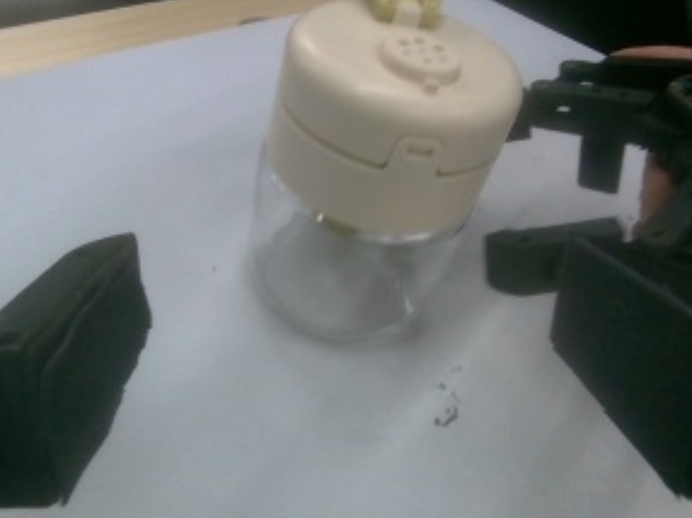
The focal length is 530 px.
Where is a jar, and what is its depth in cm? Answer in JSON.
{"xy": [371, 192], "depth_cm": 16.0}
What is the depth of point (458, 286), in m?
0.26
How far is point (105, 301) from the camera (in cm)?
7.8
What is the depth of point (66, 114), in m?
0.30
